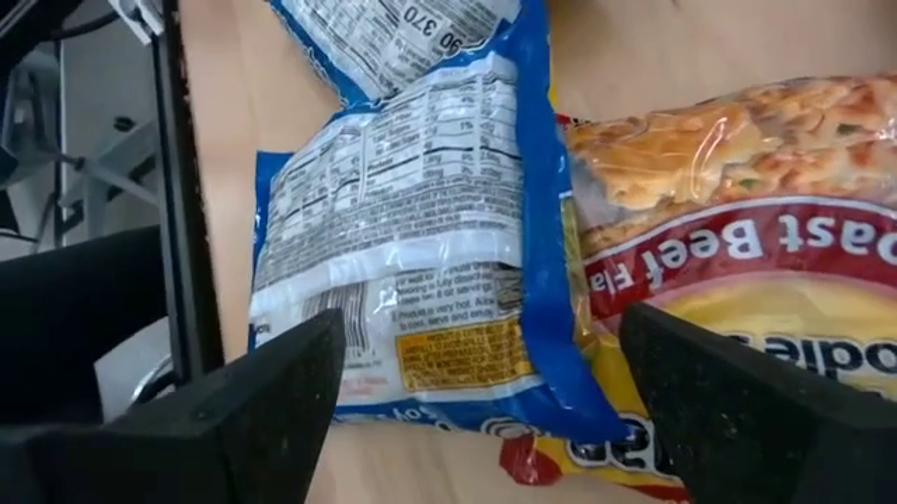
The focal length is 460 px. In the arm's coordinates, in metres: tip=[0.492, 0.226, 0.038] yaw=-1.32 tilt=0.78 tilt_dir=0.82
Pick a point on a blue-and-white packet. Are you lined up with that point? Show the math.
Blue-and-white packet: at (419, 266)
Where the gripper would land if lowered straight down: (492, 330)
Gap right in the picture: about -0.014 m
Gap up in the picture: about 0.016 m
Picture right, in the arm's axes = (cos(yaw), sin(yaw)) = (cos(-1.32), sin(-1.32)) = (0.248, -0.969)
Picture up, in the arm's axes = (-sin(yaw), cos(yaw)) = (0.969, 0.248)
Move = gap right * picture right + gap up * picture up = -0.014 * (0.248, -0.969) + 0.016 * (0.969, 0.248) = (0.012, 0.018) m
Target = tip + move = (0.492, 0.226) + (0.012, 0.018) = (0.504, 0.244) m
Distance to move = sqrt(0.012^2 + 0.018^2) = 0.022 m
Lined up (within 0.02 m)? 0.022 >= 0.02, so no
